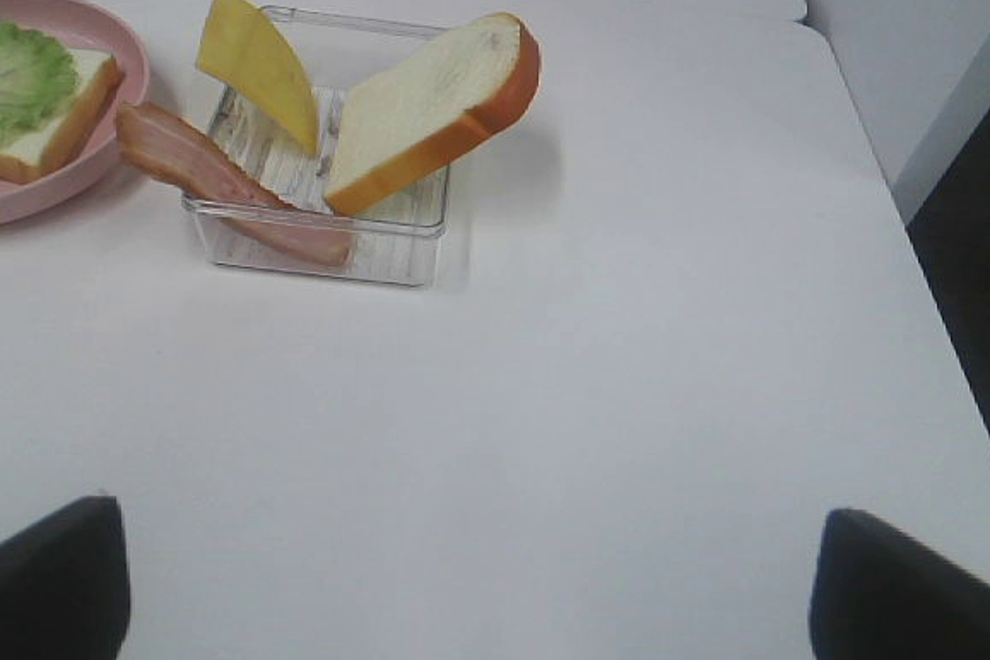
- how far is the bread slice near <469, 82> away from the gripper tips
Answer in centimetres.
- 36.4 centimetres.
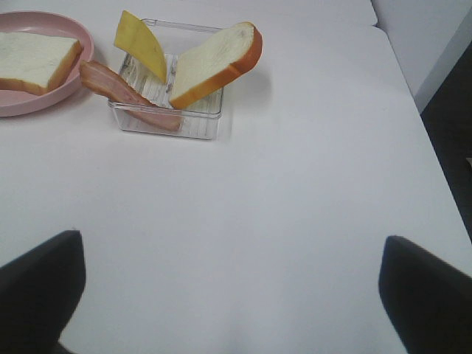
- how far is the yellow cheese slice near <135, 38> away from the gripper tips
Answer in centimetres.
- 44.0 centimetres.
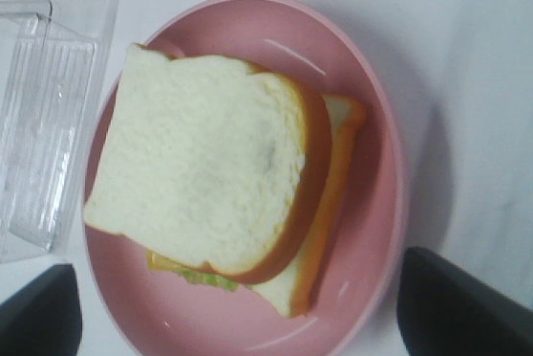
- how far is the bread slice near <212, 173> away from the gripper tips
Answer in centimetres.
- 10.1 centimetres.
